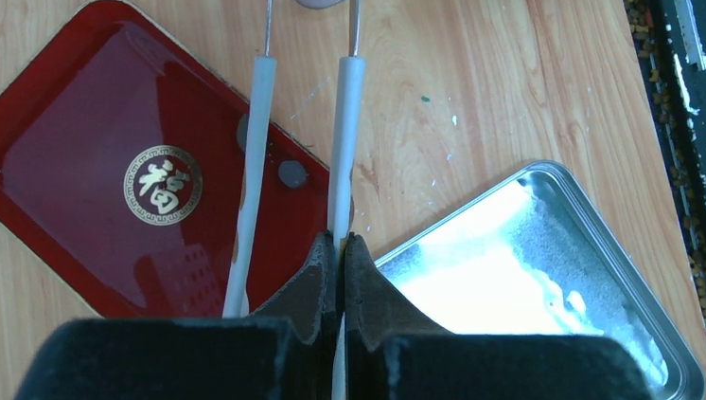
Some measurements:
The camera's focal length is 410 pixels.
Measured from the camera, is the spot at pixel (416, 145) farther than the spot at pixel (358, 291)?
Yes

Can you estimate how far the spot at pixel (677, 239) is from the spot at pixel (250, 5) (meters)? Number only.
0.342

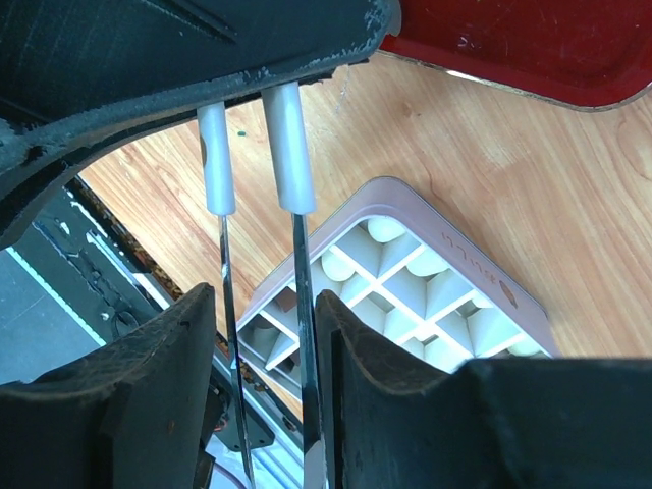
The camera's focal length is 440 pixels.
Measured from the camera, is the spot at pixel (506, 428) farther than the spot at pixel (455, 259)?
No

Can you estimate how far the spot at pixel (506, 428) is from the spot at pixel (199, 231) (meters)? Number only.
0.362

